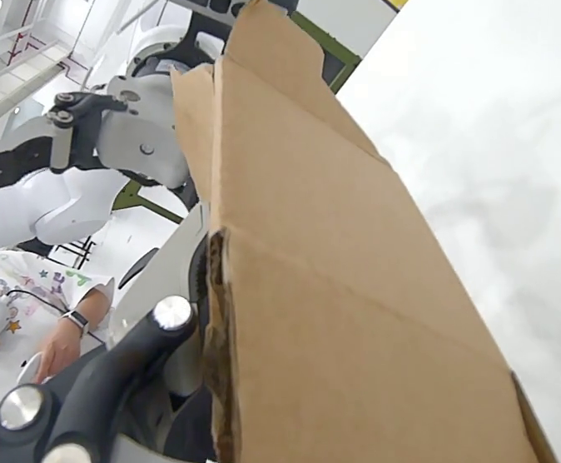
measured depth of point x=42, y=426 - 6.3cm.
distance from camera to point x=454, y=98 - 35.8cm.
point-to-point distance point x=146, y=321–point x=42, y=426 - 2.6cm.
depth to point x=18, y=403 - 6.4cm.
camera depth of point x=27, y=151 - 17.9cm.
nearer to lens (point x=556, y=316 / point x=146, y=321) - Point x=146, y=321.
point x=555, y=300 distance to camera - 23.2cm.
Euclidean distance point x=454, y=98 to point x=27, y=151 - 34.5cm.
